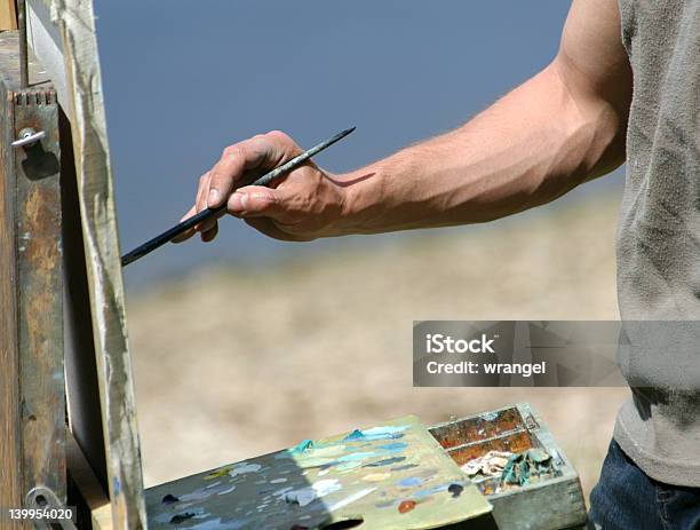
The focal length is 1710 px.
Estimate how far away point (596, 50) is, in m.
1.788
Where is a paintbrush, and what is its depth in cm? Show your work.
Position in the image: (213, 212)
Endpoints: (121, 262), (352, 127)
Size in the image = sqrt((352 - 121)^2 + (262 - 127)^2) = 268 px
Physical size: about 25.0 cm
Distance from the camera = focal length * physical size / size in the image = 1710 * 25.0 / 268 = 159.5 cm
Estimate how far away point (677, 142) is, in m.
1.543
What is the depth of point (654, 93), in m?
1.580
